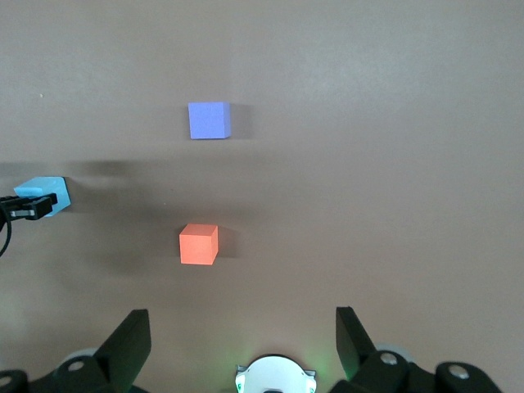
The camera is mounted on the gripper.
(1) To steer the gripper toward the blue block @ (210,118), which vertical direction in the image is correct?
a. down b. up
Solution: b
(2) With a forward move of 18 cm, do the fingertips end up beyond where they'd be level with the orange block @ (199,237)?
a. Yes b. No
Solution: b
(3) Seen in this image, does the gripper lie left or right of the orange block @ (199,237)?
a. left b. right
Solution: b
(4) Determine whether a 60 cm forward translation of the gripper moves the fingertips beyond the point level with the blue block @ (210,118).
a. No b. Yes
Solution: b
